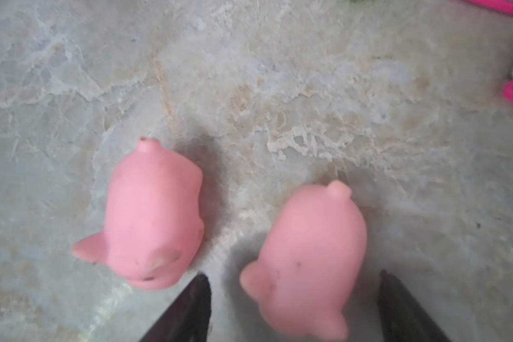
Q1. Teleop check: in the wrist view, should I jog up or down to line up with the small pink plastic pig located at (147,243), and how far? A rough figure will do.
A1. up 0.02 m

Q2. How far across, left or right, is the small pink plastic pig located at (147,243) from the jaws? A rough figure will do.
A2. left 0.05 m

